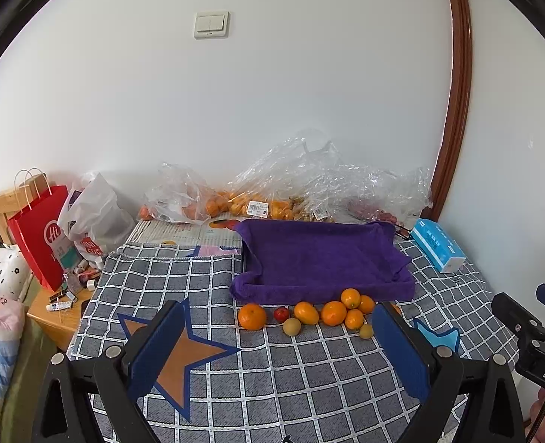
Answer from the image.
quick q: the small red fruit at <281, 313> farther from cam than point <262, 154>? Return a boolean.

false

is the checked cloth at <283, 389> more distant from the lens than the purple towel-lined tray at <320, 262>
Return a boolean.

false

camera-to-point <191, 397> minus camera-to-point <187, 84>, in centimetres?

about -29.3cm

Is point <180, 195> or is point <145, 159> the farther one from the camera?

point <145, 159>

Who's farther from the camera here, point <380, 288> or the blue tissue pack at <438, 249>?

the blue tissue pack at <438, 249>

